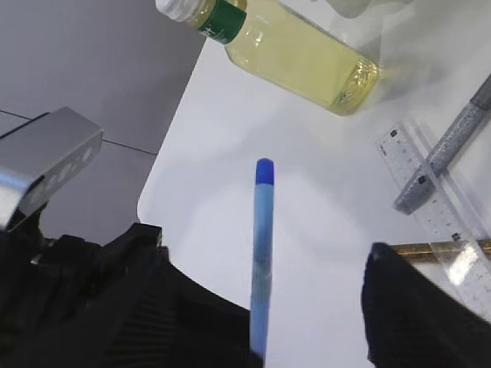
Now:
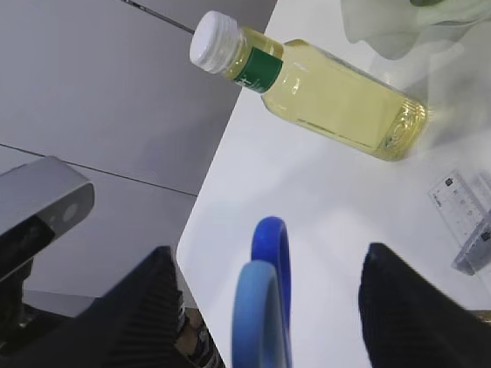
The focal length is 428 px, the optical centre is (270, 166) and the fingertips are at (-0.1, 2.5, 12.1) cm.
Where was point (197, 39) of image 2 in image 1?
out of view
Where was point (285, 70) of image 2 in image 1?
[248, 22]
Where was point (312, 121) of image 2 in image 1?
[273, 75]
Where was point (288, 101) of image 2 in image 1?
[251, 53]
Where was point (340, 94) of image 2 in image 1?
[300, 49]
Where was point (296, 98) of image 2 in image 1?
[258, 51]
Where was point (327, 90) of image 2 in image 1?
[287, 44]
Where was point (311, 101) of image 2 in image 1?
[273, 55]
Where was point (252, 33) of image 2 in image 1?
out of view
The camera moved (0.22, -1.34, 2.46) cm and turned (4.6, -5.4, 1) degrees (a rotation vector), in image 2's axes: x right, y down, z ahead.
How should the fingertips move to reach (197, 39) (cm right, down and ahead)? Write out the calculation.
Match in image 1: out of view, so can't triangulate
Depth by eye ≈ 31.0 cm
Right of the camera = (x - centre x) × depth / focal length = (197 - 270) × 31.0 / 428 = -5.3 cm
Down from the camera = (y - centre y) × depth / focal length = (39 - 166) × 31.0 / 428 = -9.2 cm
From the fingertips = (right, down, depth) - fingertips = (-5.3, -9.2, 31.0) - (-0.1, 2.5, 12.1) = (-5.2, -11.7, 18.9) cm
Would closing now pinch that exact spot? no
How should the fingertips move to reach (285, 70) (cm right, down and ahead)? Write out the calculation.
Match in image 1: (248, 22)
Lens distortion: small, but the point shifts too little to triangulate reliably
Depth by eye ≈ 31.8 cm
Right of the camera = (x - centre x) × depth / focal length = (285 - 270) × 31.8 / 428 = 1.1 cm
Down from the camera = (y - centre y) × depth / focal length = (70 - 166) × 31.8 / 428 = -7.1 cm
From the fingertips = (right, down, depth) - fingertips = (1.1, -7.1, 31.8) - (-0.1, 2.5, 12.1) = (1.2, -9.6, 19.7) cm
Would closing now pinch that exact spot? no
